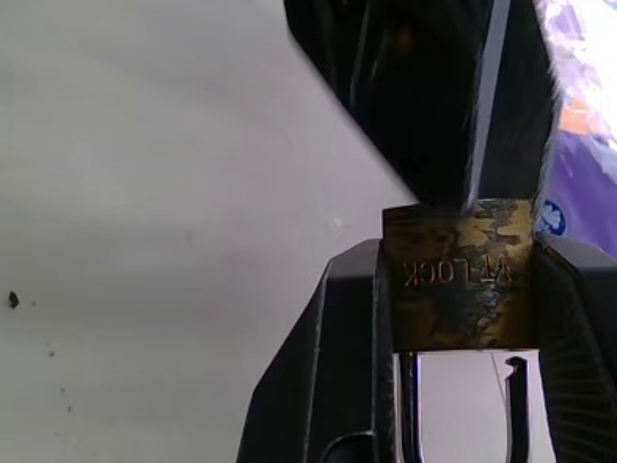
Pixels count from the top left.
With the brass padlock at [456, 275] set to zero depth, the surface at [217, 223] sits at 16.6 centimeters.
With the surface at [498, 66] set to zero depth, the surface at [99, 61] sits at 16.7 centimeters.
Seen from the camera, the surface at [506, 250] lies at a depth of 9.0 centimeters.
Measured point to point, the surface at [306, 25] and the brass padlock at [456, 275] are 4.4 centimeters apart.
For the surface at [306, 25] versus the surface at [90, 253], closer to the camera is the surface at [306, 25].
